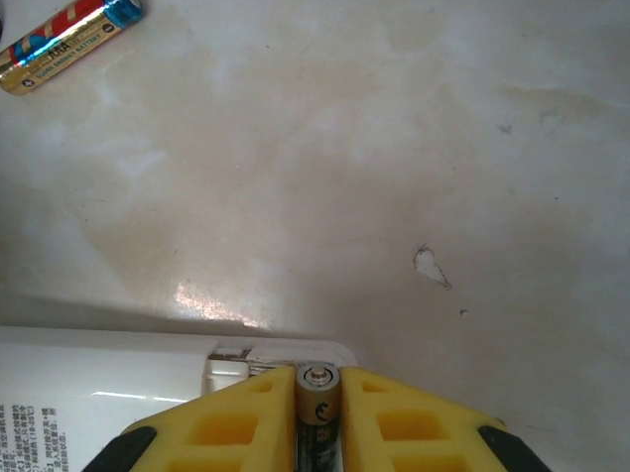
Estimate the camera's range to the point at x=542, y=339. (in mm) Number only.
93
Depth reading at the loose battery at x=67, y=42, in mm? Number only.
96
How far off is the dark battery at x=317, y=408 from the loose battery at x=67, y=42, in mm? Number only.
106
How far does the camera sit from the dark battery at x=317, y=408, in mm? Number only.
82
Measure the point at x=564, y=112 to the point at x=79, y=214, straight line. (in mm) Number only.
127
